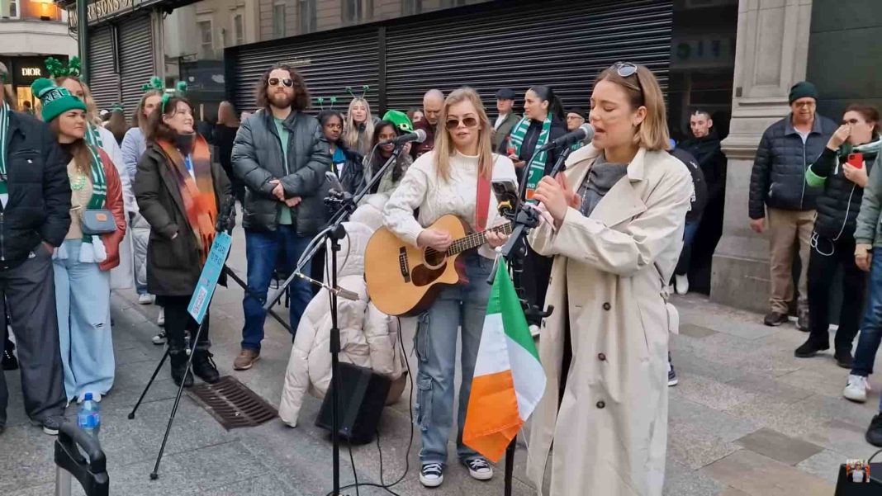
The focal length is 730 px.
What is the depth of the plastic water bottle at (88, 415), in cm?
240.8
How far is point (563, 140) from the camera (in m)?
2.695
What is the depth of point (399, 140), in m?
3.842
